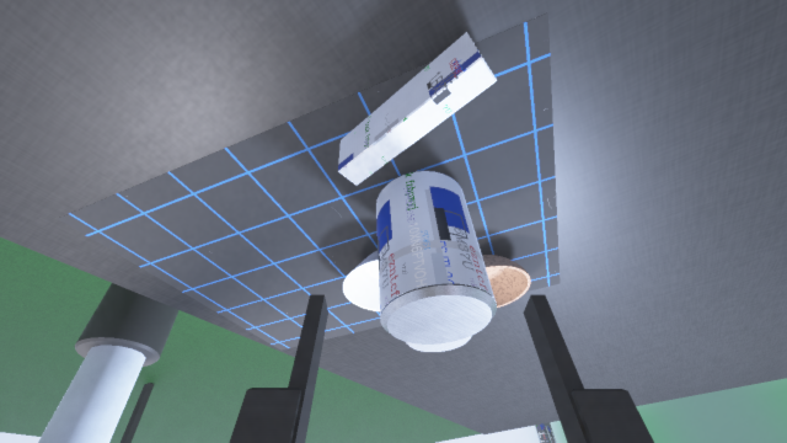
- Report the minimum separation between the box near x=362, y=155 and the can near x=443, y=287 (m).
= 0.034
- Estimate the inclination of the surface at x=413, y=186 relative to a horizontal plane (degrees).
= 90
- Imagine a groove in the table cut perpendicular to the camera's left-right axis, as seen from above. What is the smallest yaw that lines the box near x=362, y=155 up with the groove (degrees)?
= 52
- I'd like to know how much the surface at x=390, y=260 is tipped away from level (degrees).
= 90
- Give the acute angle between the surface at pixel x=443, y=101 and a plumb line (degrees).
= 90
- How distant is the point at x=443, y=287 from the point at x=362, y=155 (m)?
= 0.091
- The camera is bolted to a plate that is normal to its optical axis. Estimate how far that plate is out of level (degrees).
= 47
